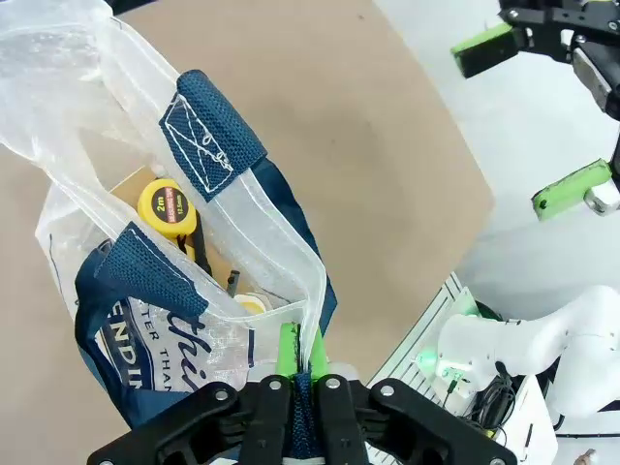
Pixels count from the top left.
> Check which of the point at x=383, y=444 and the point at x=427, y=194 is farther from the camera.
The point at x=427, y=194.
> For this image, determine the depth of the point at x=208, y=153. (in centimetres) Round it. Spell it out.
Thirteen centimetres.
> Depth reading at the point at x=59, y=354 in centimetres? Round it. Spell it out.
Twenty-nine centimetres.
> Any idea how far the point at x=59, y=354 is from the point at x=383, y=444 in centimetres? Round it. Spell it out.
Thirty-five centimetres.
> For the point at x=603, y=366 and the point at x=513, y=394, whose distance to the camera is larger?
The point at x=513, y=394.
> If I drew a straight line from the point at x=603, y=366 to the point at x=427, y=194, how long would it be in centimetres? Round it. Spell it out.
Forty-four centimetres.
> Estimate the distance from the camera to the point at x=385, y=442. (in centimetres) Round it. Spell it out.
Ten centimetres.
